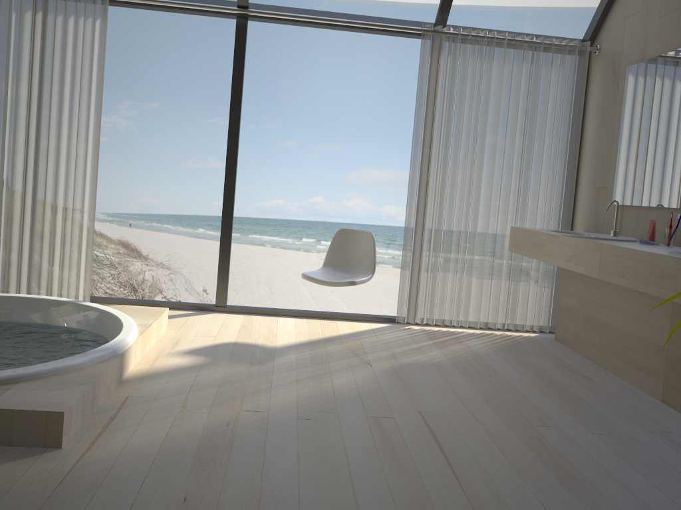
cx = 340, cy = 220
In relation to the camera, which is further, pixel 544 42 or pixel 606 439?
pixel 544 42

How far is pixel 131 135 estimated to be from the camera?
43.7 ft

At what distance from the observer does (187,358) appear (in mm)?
3009

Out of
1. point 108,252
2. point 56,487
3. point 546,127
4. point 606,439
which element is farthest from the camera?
point 108,252

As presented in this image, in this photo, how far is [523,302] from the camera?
420cm

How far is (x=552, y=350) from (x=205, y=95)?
11636mm

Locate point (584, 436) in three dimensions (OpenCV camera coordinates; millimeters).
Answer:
(1005, 893, 2420)

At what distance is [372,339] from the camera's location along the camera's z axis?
12.2 ft

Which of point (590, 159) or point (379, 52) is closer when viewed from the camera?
point (590, 159)

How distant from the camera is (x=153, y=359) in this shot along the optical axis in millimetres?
2953

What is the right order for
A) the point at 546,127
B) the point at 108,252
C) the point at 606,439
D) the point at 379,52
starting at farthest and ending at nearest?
1. the point at 379,52
2. the point at 108,252
3. the point at 546,127
4. the point at 606,439

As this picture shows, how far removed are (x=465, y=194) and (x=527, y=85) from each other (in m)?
0.87

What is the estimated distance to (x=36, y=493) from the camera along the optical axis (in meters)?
1.67

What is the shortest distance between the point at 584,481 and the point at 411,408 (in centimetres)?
77

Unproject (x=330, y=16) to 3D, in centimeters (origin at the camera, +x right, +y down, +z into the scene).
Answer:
(-7, -141, 407)

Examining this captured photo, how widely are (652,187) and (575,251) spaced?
66 centimetres

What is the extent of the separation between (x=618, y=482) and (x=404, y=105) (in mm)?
12750

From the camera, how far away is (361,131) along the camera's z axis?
1432 cm

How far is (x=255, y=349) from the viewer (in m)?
3.28

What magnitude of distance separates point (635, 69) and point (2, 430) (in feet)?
12.2

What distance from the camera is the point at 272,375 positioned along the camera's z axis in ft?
9.38

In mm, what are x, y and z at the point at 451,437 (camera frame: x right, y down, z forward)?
(435, 851, 2299)

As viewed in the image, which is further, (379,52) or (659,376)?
(379,52)
